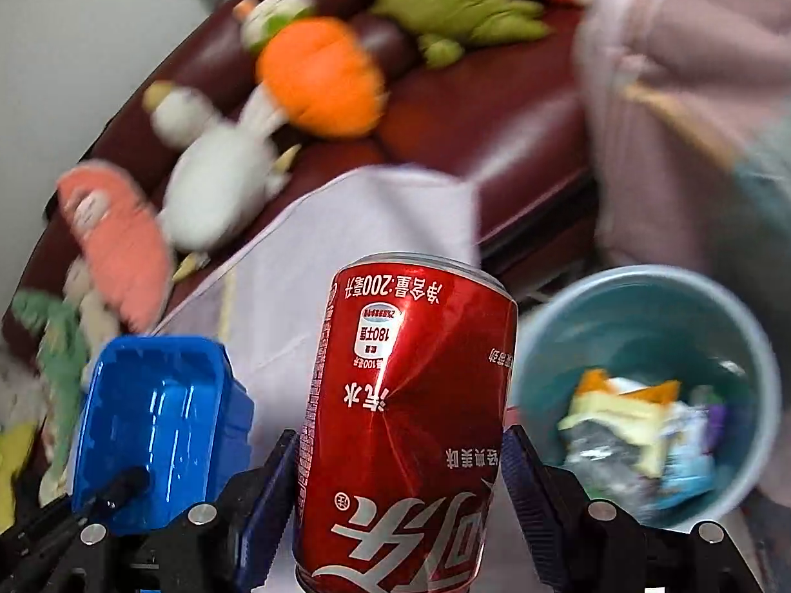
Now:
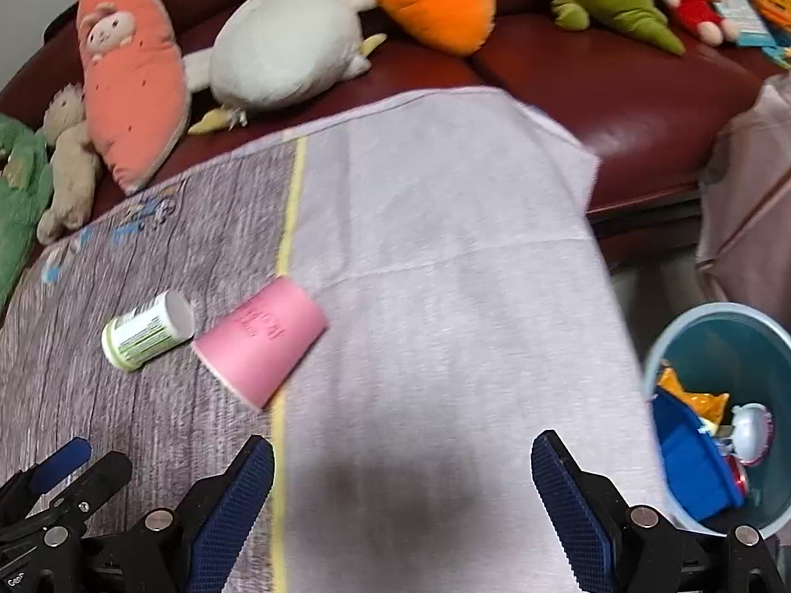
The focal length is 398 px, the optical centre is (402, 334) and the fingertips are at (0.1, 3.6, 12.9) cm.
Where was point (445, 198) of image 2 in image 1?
[312, 287]
